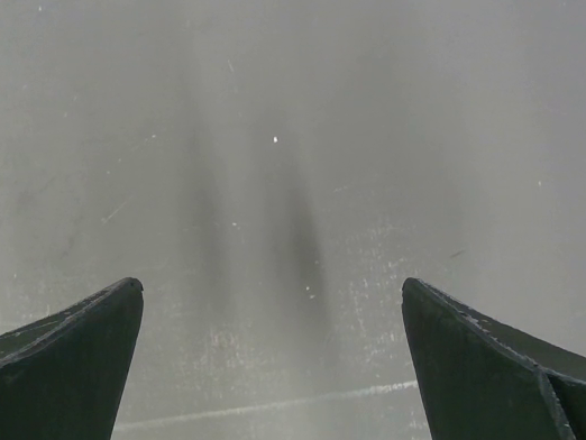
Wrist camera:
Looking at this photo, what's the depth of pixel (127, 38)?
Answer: Approximately 246mm
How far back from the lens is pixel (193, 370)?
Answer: Approximately 238mm
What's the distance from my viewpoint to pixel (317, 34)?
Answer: Approximately 249mm
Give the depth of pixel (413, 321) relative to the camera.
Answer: Approximately 139mm
